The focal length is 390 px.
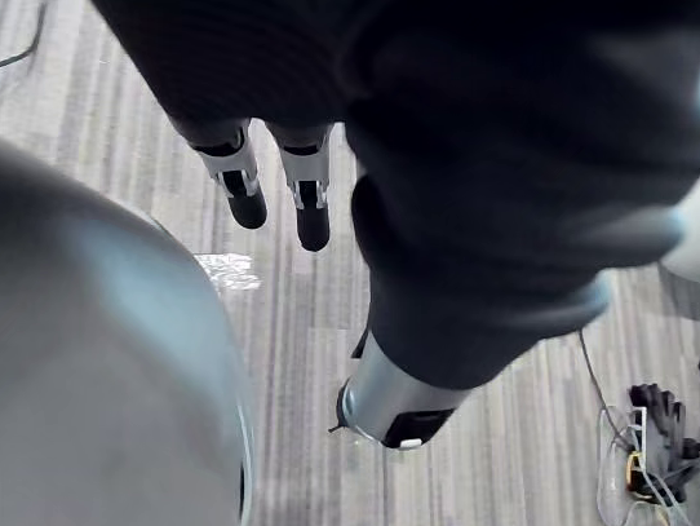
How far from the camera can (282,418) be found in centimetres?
63.6

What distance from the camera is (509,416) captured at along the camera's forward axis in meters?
0.868

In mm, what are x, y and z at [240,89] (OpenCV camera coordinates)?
(-21, -33, 80)

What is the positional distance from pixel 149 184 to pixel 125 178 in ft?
0.090

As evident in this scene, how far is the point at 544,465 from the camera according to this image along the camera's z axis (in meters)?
0.886

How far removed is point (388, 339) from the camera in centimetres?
10.2

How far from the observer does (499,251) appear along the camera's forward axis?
7.0cm

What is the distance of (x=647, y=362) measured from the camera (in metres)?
1.154

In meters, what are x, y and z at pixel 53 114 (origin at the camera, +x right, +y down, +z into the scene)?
(-0.373, -0.185, 0.517)

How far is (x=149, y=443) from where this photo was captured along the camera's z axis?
0.151m

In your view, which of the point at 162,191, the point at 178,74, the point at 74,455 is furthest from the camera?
the point at 162,191

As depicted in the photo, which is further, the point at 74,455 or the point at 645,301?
the point at 645,301

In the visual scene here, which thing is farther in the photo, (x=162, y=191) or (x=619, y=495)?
(x=619, y=495)

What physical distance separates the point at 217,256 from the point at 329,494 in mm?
442

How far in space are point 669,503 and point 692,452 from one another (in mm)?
184

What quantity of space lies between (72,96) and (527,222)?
640 mm

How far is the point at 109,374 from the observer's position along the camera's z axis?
14.3 centimetres

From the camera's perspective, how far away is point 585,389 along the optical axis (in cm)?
100.3

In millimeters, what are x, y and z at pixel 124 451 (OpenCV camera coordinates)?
(-83, 70, 141)

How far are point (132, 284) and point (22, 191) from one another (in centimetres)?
4.7

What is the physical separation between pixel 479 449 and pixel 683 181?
888mm

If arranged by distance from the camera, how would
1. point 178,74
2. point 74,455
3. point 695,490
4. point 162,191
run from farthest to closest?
point 695,490
point 162,191
point 74,455
point 178,74

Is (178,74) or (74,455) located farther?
(74,455)
